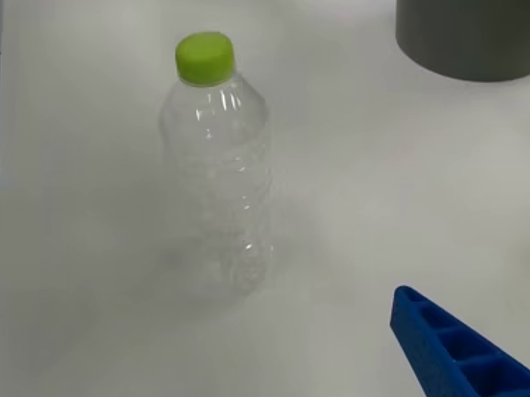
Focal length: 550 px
Q: To land on the yellow-green cap at 201,58, should the bottle at 218,142 move up or down on screen?
A: up
Q: Is a gripper opening of 0.04 meters too small to fit around the yellow-green cap at 201,58? Reply YES or NO.
A: NO
